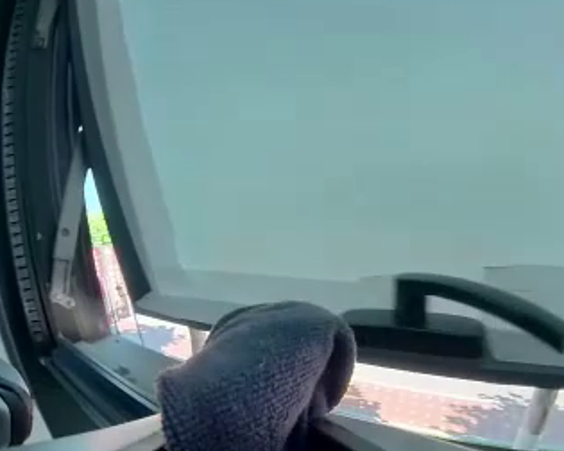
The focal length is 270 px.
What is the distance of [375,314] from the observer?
218mm

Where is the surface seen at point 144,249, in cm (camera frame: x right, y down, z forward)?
(-21.9, 3.3, 39.9)

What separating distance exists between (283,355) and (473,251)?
196 millimetres

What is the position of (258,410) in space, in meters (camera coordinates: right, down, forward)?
(-0.005, 0.046, 0.057)

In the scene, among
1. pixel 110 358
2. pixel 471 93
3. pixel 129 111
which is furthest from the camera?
pixel 129 111

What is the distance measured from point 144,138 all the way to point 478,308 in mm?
412

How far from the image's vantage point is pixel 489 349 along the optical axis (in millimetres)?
170

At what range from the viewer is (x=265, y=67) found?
25.2cm

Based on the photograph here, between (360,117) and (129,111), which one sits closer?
(360,117)

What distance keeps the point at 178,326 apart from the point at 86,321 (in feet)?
0.550

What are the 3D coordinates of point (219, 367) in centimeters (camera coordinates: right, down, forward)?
(-1.5, 3.5, 5.9)

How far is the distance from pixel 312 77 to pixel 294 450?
0.262 metres

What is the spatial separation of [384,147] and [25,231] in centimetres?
41.6

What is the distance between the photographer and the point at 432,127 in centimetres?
19.5

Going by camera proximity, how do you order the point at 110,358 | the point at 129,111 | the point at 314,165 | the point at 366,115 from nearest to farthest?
1. the point at 366,115
2. the point at 314,165
3. the point at 110,358
4. the point at 129,111

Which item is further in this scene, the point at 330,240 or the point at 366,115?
the point at 330,240

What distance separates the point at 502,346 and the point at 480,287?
8.2 cm

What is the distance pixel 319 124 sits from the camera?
239 mm

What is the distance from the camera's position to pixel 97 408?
0.164m

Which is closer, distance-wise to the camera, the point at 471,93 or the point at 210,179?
the point at 471,93

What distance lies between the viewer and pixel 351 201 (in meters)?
0.237

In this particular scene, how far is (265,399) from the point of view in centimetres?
5.9

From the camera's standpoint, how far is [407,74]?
19.6 cm
